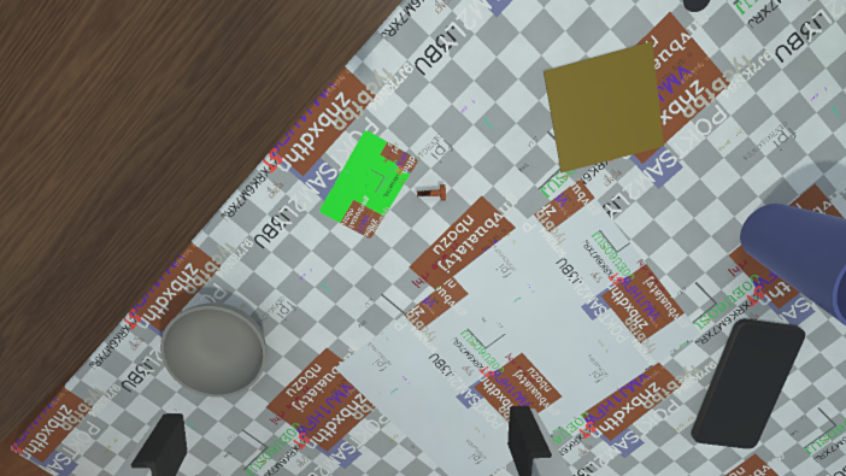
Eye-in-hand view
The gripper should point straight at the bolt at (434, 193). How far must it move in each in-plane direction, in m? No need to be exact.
right 0.06; up 0.01
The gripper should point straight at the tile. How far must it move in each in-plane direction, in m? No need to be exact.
right 0.20; up 0.08
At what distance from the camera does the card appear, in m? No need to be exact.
0.43
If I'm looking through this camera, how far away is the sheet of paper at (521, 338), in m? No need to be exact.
0.47
